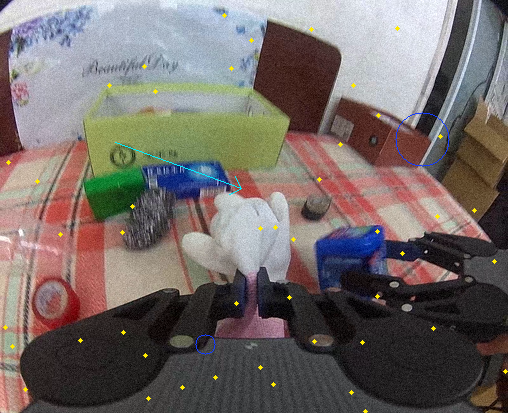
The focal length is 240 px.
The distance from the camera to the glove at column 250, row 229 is 15 centimeters.
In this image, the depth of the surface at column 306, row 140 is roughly 49 centimeters.
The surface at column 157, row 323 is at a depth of 7 centimeters.
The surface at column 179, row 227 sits 25 centimeters from the camera.
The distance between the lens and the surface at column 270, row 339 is 6 centimeters.
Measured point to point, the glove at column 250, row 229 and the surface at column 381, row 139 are 46 centimeters apart.
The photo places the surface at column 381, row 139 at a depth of 45 centimeters.
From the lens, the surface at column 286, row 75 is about 43 centimeters away.
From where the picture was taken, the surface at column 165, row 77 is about 34 centimeters away.
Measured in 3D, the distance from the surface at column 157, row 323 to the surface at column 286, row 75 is 50 centimeters.
